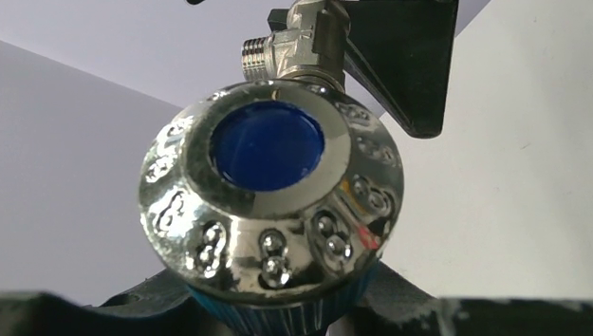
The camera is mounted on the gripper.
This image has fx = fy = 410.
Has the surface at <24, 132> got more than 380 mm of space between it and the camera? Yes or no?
yes
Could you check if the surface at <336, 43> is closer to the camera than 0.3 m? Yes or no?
yes
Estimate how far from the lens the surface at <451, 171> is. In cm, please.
roughly 64.4 cm
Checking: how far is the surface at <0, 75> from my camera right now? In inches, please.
roughly 31.5 in
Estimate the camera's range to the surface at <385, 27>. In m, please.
roughly 0.194 m
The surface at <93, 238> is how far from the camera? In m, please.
roughly 0.722 m
